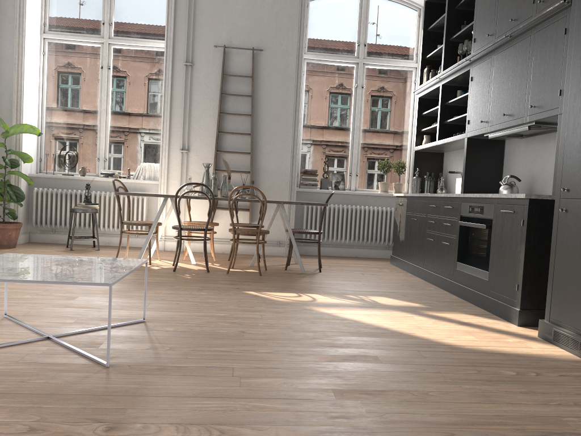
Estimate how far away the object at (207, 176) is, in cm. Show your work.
Opposite edges: (207, 162), (206, 186)
Physical size ≈ 27.5 cm
Size in pixels = √((207 − 206)² + (186 − 162)²) = 24 px
Focal length ≈ 500 px
Depth = focal length × physical size / size in pixels = 500 × 27.5 / 24 = 572.9 cm
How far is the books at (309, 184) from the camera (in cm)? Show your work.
Opposite edges: (299, 184), (318, 184)
Physical size ≈ 26.9 cm
Size in pixels = 318 − 299 = 19 px
Depth = focal length × physical size / size in pixels = 500 × 26.9 / 19 = 707.9 cm
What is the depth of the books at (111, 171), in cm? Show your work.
Opposite edges: (100, 171), (122, 171)
Physical size ≈ 31.4 cm
Size in pixels = 122 − 100 = 22 px
Depth = focal length × physical size / size in pixels = 500 × 31.4 / 22 = 713.6 cm
